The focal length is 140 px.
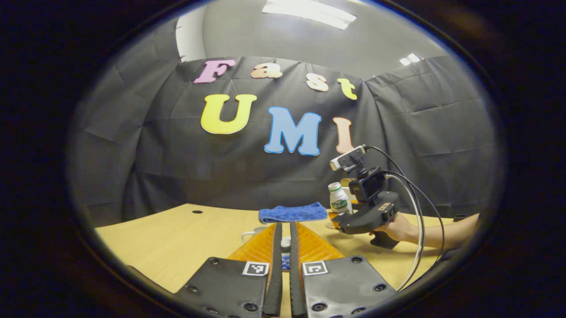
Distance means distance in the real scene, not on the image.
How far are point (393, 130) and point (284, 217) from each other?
3.150 feet

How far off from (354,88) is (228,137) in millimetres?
1154

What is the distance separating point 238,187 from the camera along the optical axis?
2.497 feet

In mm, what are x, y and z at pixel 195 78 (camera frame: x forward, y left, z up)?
(737, 706, 738)

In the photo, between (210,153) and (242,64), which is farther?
(242,64)

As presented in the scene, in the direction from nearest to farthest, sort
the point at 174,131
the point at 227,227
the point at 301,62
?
the point at 227,227, the point at 174,131, the point at 301,62

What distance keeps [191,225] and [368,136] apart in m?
1.24

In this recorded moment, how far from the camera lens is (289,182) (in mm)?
822

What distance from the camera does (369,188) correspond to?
0.792 ft

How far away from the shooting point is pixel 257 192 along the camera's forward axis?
78.1 cm

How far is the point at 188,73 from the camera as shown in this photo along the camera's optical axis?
718 mm

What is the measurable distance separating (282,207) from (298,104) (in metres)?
0.74

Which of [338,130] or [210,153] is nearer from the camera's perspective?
[210,153]

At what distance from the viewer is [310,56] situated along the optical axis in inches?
41.47

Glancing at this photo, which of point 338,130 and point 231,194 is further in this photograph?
point 338,130

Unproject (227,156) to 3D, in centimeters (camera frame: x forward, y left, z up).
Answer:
(75.8, 33.1, 3.8)

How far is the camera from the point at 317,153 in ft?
2.87

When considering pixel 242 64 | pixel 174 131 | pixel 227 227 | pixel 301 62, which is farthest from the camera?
pixel 301 62

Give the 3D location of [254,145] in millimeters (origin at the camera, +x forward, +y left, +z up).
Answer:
(795, 184, 113)

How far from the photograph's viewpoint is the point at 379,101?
36.28 inches

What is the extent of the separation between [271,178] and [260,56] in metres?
1.17

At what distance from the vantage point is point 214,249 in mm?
279

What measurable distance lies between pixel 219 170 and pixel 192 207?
314 mm
